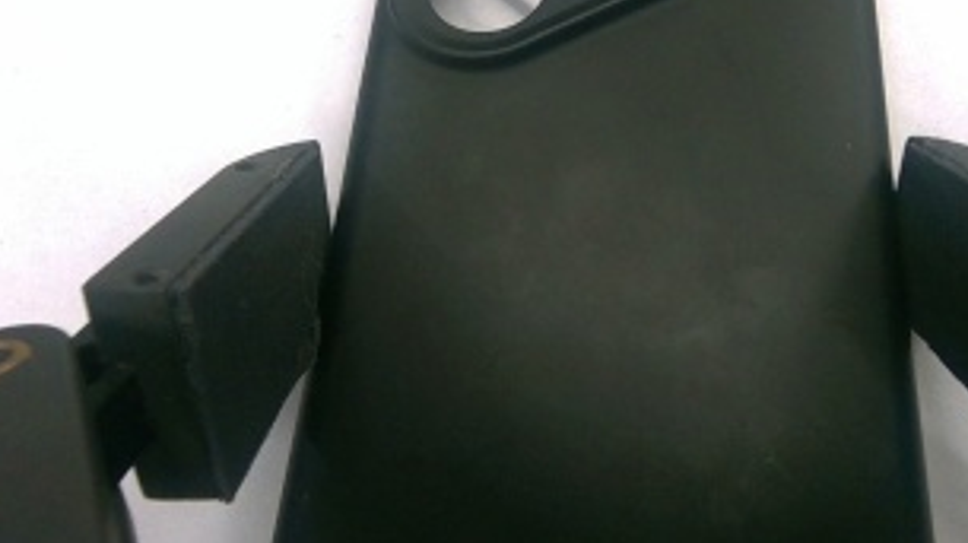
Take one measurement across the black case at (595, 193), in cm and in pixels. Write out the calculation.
Real size ≈ 6.9 cm
Edge pixels: (344, 193), (890, 193)
Size in the image = 890 − 344 = 546 px
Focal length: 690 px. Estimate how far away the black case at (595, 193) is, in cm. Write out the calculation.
Distance = focal length × real size / size in the image = 690 × 6.9 / 546 = 8.7 cm
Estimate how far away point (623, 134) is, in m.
0.090
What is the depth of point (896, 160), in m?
0.104
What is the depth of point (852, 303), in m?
0.082
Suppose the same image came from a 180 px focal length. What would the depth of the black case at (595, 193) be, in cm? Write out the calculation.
Distance = focal length × real size / size in the image = 180 × 6.9 / 546 = 2.3 cm
